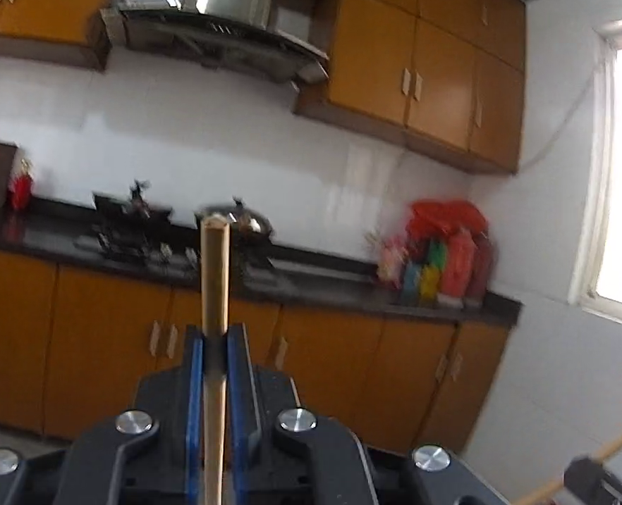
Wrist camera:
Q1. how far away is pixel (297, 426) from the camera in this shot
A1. 7.8 centimetres.

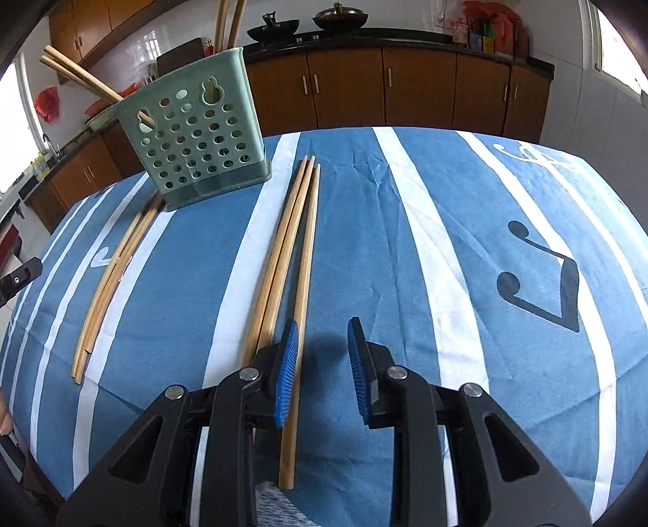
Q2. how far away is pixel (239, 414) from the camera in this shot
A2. 6.1 centimetres.

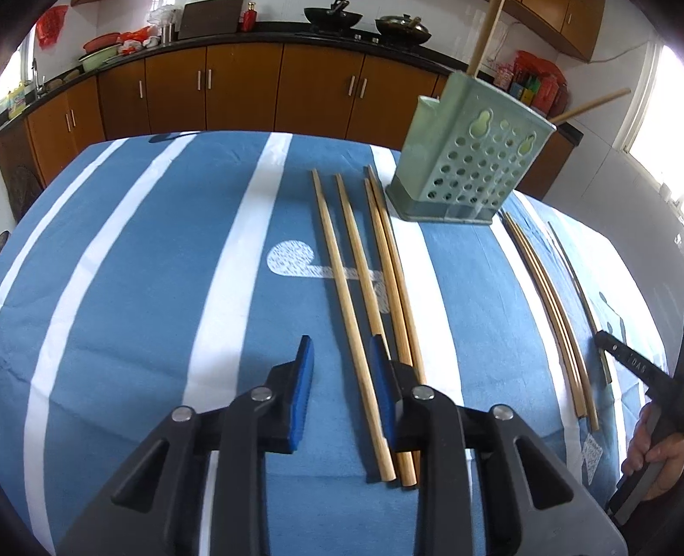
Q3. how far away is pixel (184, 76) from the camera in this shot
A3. 86.1 centimetres.

